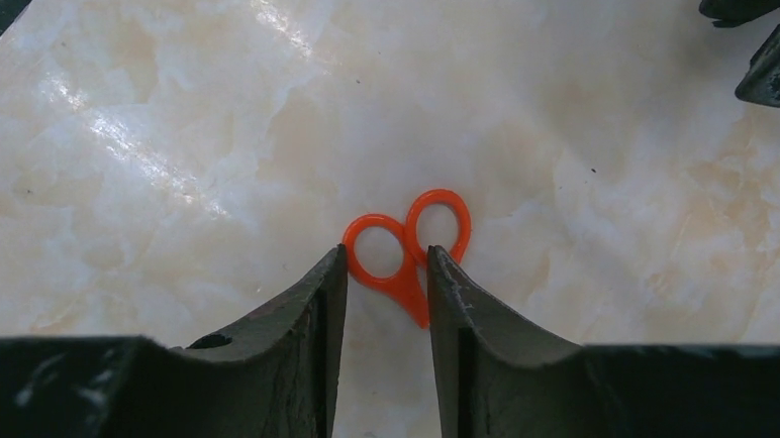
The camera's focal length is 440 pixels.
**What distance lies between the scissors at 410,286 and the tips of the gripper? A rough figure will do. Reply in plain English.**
The Euclidean distance from the gripper fingertips to the scissors at 410,286 is 16 mm.

